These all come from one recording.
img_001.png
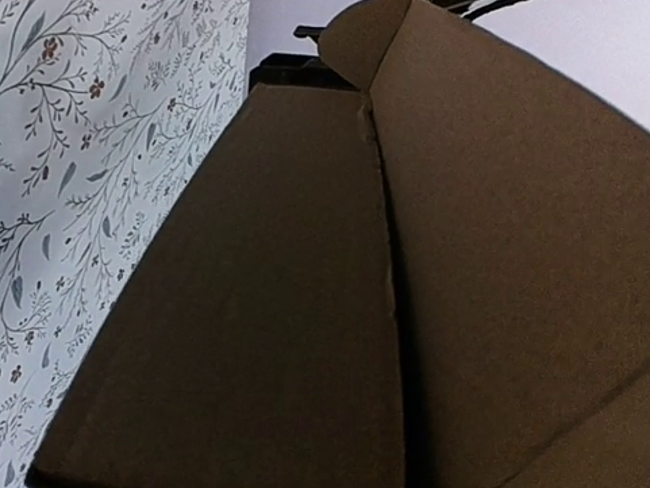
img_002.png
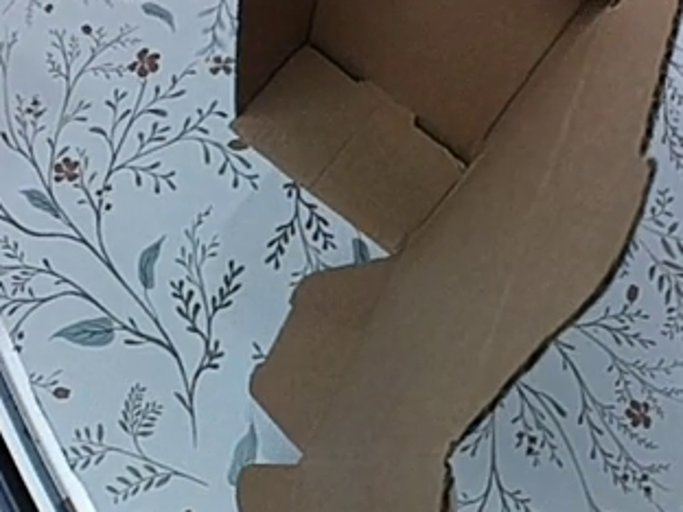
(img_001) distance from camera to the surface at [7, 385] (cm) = 31.7
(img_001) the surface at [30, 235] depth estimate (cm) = 30.5
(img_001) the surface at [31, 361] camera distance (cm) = 35.2
